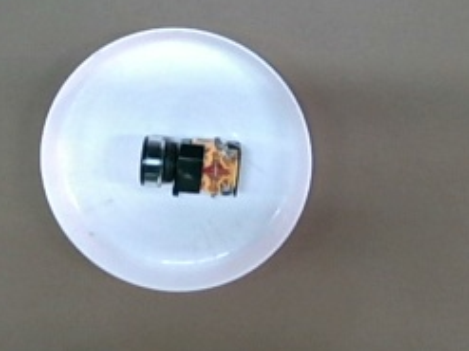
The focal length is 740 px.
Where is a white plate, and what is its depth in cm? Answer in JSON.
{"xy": [171, 82], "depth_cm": 50.4}
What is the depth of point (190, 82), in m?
0.504
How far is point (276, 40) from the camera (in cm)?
49.9
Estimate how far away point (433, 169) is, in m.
0.515
